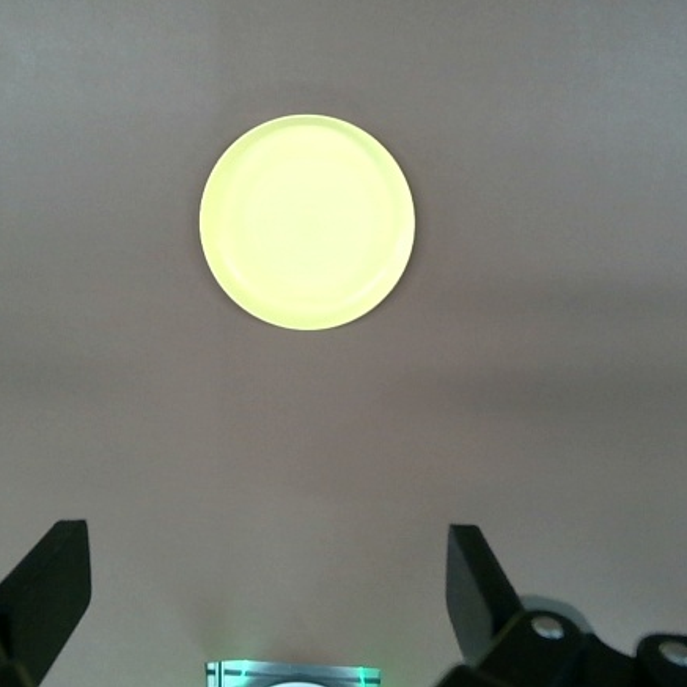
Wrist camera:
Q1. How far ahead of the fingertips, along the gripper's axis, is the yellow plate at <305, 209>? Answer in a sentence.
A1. In the pointing direction, the distance still to close between the jaws and the yellow plate at <305, 209> is 0.384 m.

